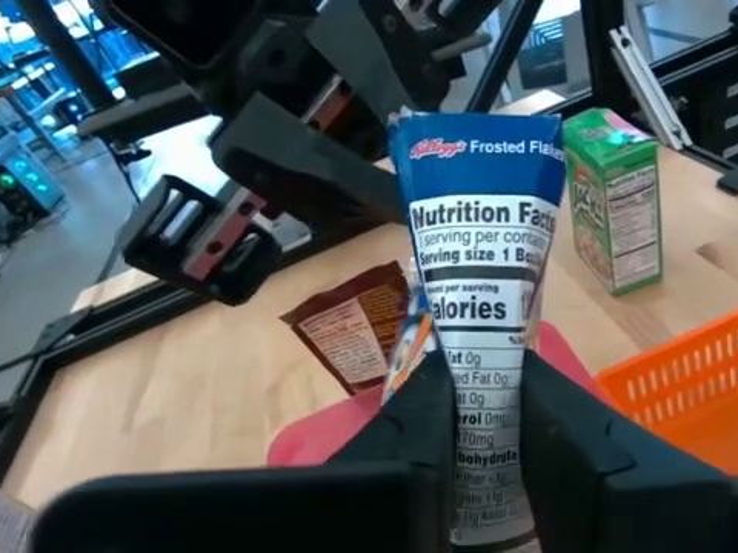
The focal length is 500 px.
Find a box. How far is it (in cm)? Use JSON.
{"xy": [611, 152], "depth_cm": 32.2}
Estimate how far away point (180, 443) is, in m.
0.415
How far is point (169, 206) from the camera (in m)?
0.181
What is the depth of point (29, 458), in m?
0.457
